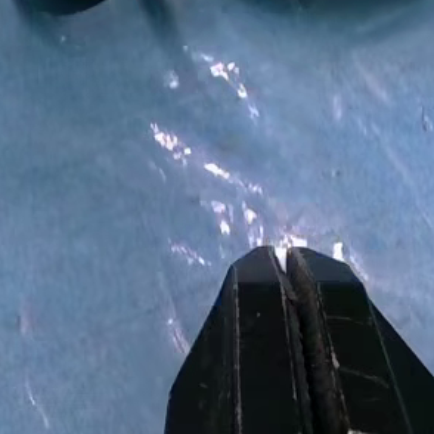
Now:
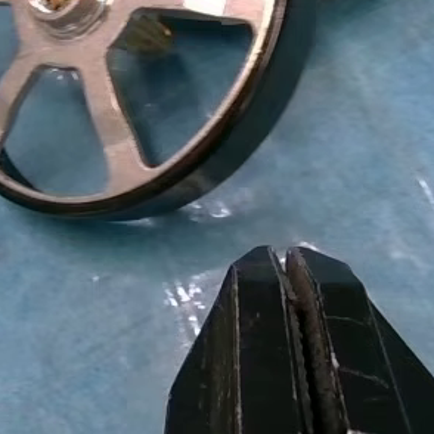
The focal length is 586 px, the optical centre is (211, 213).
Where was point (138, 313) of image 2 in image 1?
[375, 205]
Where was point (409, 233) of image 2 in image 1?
out of view
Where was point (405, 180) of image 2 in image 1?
out of view
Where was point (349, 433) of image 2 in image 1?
on the gripper
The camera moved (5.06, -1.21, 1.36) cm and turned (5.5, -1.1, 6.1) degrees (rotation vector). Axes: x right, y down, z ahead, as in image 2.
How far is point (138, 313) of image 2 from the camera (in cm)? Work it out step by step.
In image 1: (375, 205)
Lens distortion: small
Corrected for the turn = (375, 205) rotated by (-5.5, 1.1, -6.1) degrees = (389, 243)
Shift in x = 389 - 138 = 251 px
Pixels from centre = 389 - 211 = 178 px
Depth = (focal length × move right - pixels from centre × move ahead) / shift = (586 × 5.06 - 178 × 1.36) / 251 = (2965.16 - 242.08) / 251 = 2723.08 / 251 = 10.8 cm
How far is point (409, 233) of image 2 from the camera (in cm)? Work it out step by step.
In image 1: out of view, so can't triangulate
Estimated depth ≈ 10.3 cm
